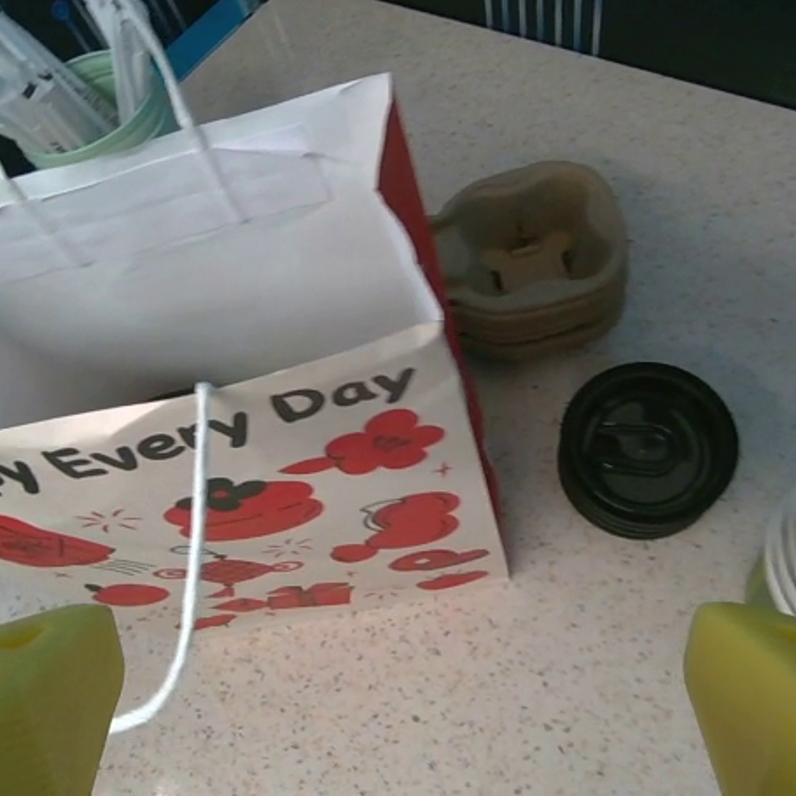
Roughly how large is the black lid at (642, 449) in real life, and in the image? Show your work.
Real size ≈ 9.6 cm
Edge pixels: (580, 512), (708, 385)
Size in pixels = √((708 − 580)² + (512 − 385)²) = 180 px
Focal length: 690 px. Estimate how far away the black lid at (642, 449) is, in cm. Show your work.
Depth = focal length × real size / size in pixels = 690 × 9.6 / 180 = 36.8 cm
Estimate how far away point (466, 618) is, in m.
0.40
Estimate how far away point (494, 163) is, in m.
0.56
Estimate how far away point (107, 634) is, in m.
0.09
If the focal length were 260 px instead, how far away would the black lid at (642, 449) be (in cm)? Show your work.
Depth = focal length × real size / size in pixels = 260 × 9.6 / 180 = 13.9 cm
